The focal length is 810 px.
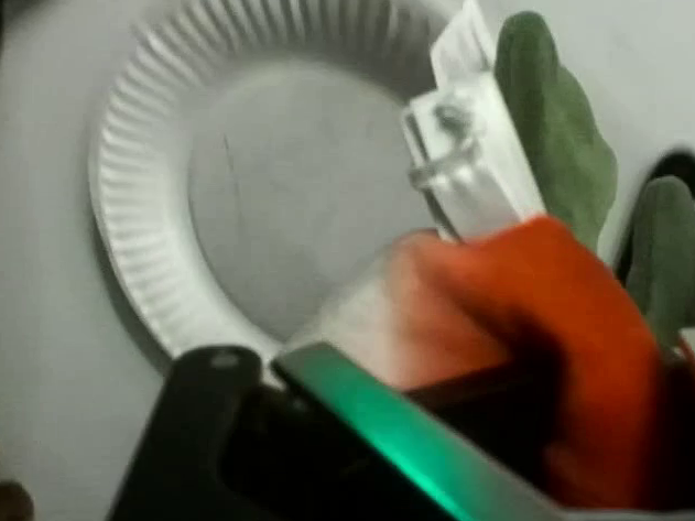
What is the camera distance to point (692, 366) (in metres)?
0.115

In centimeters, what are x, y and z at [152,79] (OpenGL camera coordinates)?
(-9.1, 8.5, -38.4)

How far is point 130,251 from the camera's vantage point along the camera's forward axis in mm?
415

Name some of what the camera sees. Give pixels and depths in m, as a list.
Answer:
- paper plate (299, 165): 0.380 m

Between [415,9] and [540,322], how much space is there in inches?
8.88

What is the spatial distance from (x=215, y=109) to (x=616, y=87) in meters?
0.185

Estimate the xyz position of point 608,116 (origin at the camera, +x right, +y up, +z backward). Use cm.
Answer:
(10.6, 5.8, -31.7)

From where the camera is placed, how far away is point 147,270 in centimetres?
41.5

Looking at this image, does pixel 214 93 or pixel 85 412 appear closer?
pixel 214 93

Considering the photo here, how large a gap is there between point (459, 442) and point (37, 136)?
1.307 ft

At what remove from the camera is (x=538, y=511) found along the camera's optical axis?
0.084 m

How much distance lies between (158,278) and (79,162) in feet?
0.263

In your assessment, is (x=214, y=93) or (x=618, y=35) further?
(x=214, y=93)

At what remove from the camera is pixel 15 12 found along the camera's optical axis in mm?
418

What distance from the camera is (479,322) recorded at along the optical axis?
132 millimetres

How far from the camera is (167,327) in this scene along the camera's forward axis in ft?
1.362

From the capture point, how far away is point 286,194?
15.26 inches

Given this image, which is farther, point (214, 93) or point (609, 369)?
point (214, 93)
